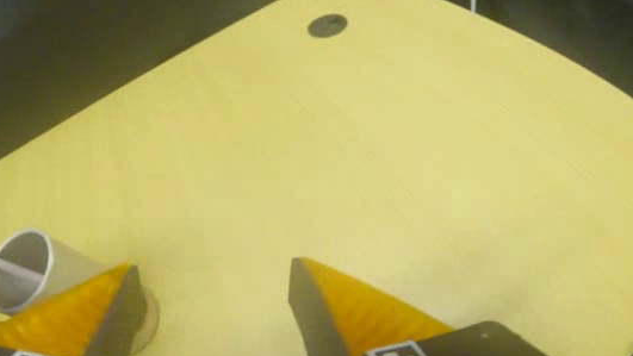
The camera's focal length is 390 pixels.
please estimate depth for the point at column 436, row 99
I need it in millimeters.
roughly 344 millimeters
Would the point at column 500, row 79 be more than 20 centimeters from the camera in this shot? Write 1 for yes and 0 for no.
1
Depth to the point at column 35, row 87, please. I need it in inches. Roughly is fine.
roughly 18 inches
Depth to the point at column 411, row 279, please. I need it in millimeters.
roughly 257 millimeters
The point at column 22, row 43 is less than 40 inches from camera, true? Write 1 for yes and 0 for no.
1
